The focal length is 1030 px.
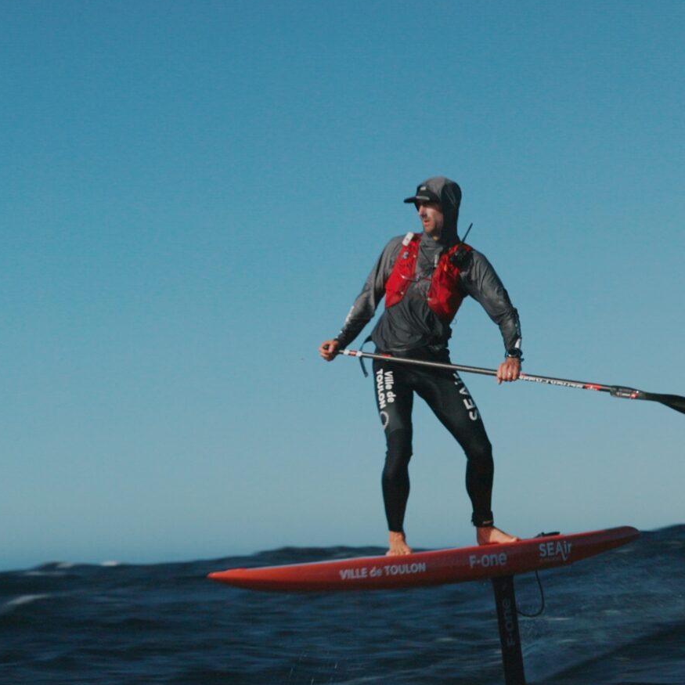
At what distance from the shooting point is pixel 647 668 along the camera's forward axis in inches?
381

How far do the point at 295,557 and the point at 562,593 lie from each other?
5.04 metres

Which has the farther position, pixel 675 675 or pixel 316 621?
pixel 316 621

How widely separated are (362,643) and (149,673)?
259 centimetres

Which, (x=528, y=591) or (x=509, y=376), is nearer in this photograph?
(x=509, y=376)

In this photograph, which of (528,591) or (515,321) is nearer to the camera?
(515,321)

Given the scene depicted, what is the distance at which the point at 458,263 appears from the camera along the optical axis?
7654 millimetres

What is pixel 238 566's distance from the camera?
16.5 meters

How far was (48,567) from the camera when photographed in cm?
1784

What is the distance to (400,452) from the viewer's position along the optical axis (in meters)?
7.56

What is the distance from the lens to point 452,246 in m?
7.77

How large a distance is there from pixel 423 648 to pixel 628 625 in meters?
2.53

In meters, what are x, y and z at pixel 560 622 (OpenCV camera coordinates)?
(2.62, 3.38, 12.32)

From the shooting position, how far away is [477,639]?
456 inches

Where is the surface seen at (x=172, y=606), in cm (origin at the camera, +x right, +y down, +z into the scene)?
(-226, 351, 1369)

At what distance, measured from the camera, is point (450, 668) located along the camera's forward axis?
10.2 m

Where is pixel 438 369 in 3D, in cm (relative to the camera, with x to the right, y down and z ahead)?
(72, 20, 774)

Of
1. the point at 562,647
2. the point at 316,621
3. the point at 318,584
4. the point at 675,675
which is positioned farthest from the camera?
the point at 316,621

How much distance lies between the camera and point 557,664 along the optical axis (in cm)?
1031

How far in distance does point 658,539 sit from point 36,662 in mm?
11577

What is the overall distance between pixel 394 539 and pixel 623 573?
8757 mm

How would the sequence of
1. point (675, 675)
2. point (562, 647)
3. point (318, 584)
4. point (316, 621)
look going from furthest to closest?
1. point (316, 621)
2. point (562, 647)
3. point (675, 675)
4. point (318, 584)

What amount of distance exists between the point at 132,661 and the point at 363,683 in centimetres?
251
